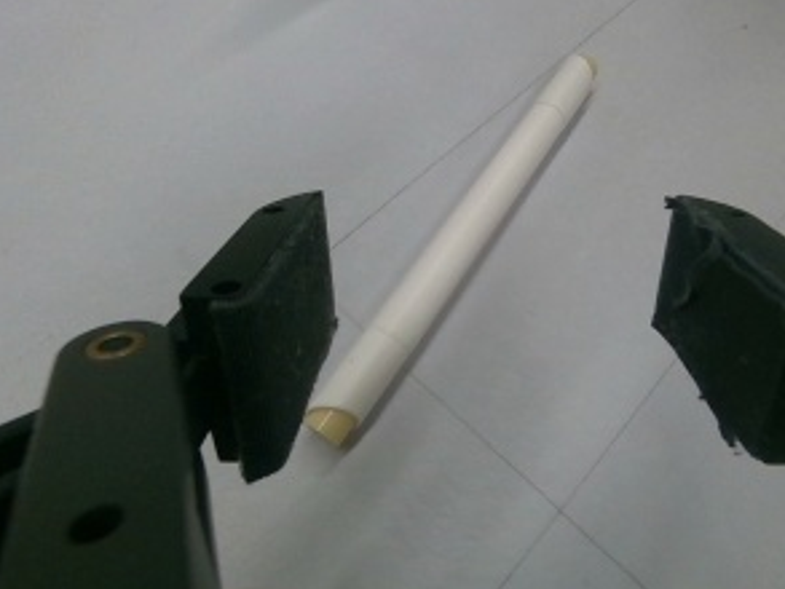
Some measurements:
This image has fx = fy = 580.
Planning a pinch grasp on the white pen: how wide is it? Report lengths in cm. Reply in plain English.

Around 1.2 centimeters, I'd say.

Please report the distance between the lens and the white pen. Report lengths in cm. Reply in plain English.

The white pen sits about 16.4 centimeters away.

